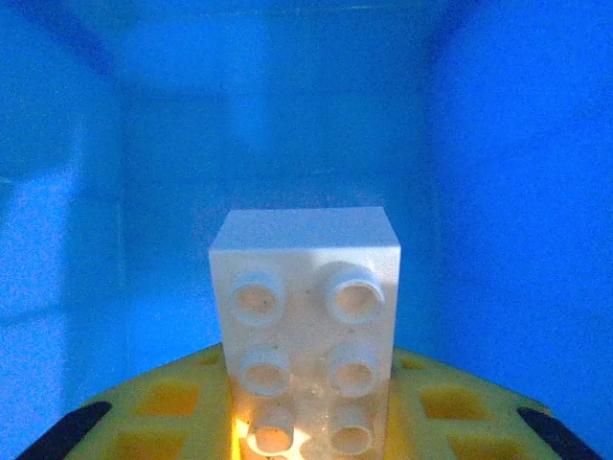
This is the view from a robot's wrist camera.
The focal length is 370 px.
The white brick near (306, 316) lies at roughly 6.7 cm from the camera.
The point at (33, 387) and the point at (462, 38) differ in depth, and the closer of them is the point at (33, 387).
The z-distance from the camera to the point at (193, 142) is 14.8 cm.
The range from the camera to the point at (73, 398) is 11.5 cm.
